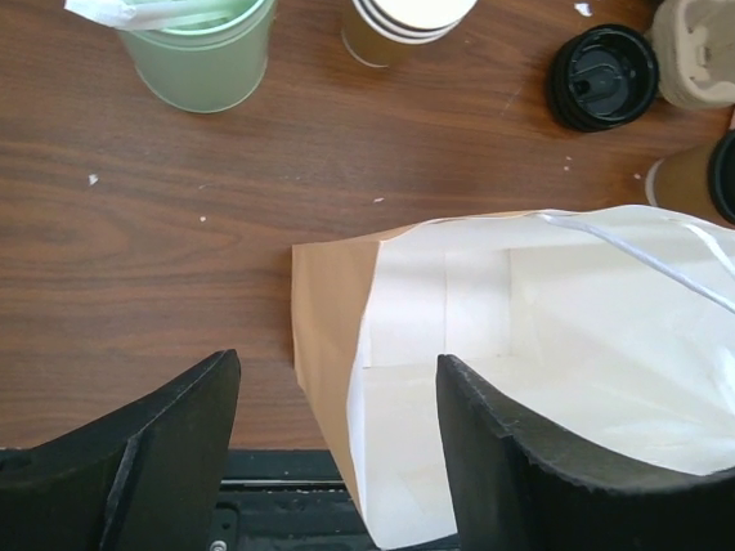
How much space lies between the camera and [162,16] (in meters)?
0.25

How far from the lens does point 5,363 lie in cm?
38.3

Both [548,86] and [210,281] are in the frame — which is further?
[548,86]

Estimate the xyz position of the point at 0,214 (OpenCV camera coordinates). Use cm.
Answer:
(-27.9, -4.6, 37.6)

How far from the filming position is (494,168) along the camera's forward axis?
474 millimetres

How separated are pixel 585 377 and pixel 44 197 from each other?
433 millimetres

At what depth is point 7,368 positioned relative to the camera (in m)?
0.38

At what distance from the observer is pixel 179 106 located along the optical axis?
1.312ft

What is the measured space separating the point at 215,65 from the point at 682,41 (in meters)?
0.40

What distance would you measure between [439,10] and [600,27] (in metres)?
0.20

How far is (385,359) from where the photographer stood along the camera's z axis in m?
0.46

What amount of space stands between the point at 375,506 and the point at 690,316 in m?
0.20

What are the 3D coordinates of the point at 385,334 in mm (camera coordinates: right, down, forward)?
(16, 53, 457)

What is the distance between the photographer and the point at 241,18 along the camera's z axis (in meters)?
0.27

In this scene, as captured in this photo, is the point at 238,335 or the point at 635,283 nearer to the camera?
the point at 635,283

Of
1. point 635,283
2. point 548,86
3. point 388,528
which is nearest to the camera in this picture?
point 388,528

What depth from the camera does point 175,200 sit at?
40.6 centimetres

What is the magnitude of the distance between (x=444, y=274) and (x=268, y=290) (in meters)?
0.16

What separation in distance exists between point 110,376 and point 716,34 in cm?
63.3

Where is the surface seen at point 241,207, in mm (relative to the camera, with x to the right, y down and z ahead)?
(-106, -56, 420)

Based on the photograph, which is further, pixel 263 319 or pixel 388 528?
pixel 263 319

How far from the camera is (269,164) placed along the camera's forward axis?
1.389 feet

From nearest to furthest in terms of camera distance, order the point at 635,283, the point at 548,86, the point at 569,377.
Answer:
the point at 635,283 → the point at 569,377 → the point at 548,86
